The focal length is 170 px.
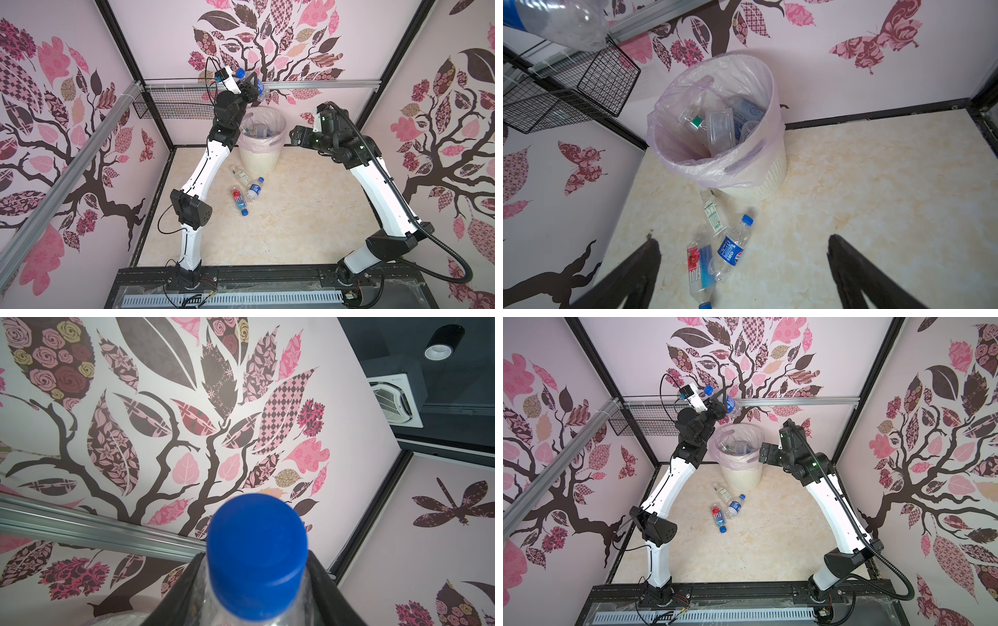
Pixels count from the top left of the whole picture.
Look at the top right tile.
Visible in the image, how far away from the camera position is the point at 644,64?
0.501 m

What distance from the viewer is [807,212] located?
459 mm

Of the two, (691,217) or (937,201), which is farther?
(691,217)

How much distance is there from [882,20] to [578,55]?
0.717 metres

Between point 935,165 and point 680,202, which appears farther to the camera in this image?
point 680,202

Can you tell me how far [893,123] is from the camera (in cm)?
48.6

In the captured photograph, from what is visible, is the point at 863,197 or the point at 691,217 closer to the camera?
the point at 863,197

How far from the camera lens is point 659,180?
699mm

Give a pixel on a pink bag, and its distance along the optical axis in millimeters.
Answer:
[744,165], 287 millimeters

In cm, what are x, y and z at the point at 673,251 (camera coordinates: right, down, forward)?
(-21.5, 30.6, 53.9)

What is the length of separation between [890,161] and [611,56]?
753 millimetres

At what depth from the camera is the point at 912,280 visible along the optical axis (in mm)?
341

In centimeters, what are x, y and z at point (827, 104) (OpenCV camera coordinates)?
(26.8, -12.7, 55.2)

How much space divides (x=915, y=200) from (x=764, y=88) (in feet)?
1.375

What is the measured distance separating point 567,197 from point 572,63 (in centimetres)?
41.9

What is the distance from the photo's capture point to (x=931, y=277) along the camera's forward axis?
333mm

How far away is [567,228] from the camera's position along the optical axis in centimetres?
58.8

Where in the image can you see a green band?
[695,122]

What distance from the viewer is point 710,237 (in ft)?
1.709
